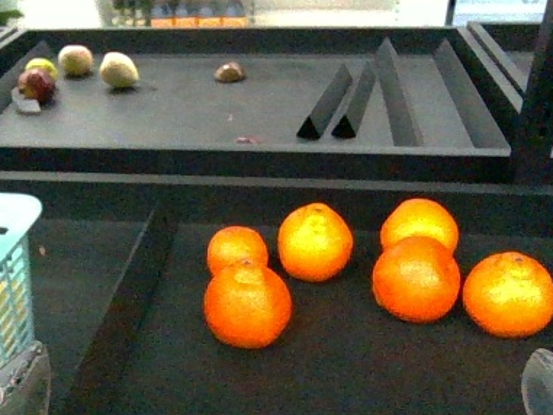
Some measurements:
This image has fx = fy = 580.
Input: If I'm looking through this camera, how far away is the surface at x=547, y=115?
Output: 32 inches
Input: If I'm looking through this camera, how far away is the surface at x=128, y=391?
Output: 24 inches
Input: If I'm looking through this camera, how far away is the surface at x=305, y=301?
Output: 28 inches
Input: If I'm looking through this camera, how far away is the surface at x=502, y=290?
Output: 25 inches
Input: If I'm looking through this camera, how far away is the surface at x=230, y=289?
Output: 25 inches
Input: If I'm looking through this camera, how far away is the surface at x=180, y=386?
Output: 24 inches
